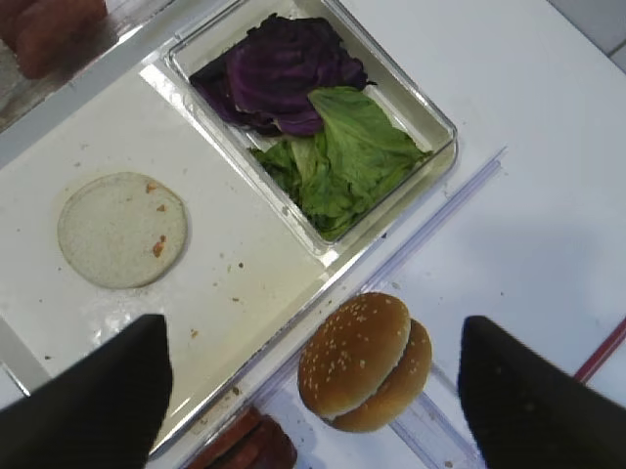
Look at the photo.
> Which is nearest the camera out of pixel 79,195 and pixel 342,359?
Pixel 342,359
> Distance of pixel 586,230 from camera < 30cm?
Nope
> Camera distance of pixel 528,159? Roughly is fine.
42cm
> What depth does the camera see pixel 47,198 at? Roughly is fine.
38cm
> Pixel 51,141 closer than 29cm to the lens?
Nope
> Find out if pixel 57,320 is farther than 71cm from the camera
Nope
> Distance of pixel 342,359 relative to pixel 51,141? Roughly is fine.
29cm
